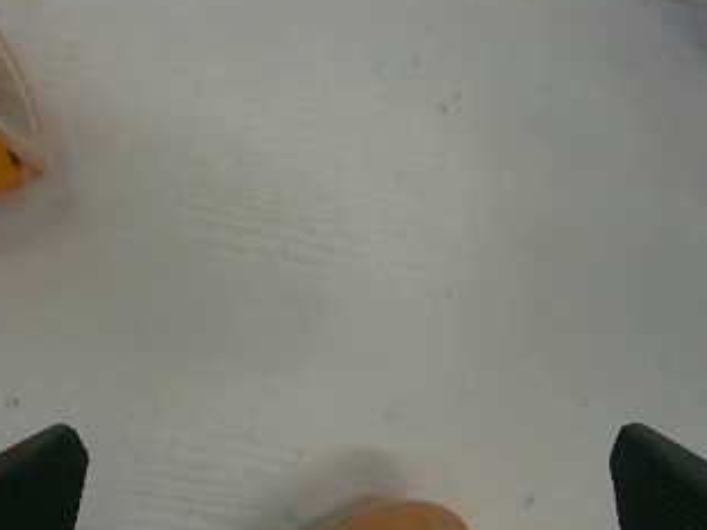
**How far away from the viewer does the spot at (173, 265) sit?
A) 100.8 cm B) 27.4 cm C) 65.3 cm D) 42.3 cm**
B)

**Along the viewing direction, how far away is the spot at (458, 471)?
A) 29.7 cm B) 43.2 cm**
A)

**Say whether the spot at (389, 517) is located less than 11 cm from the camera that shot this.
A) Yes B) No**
B)

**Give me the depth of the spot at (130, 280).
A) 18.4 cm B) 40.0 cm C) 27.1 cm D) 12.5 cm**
C)

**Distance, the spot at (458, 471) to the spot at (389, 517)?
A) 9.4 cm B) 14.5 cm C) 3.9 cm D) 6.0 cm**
C)

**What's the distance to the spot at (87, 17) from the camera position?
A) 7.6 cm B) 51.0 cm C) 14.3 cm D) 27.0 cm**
D)

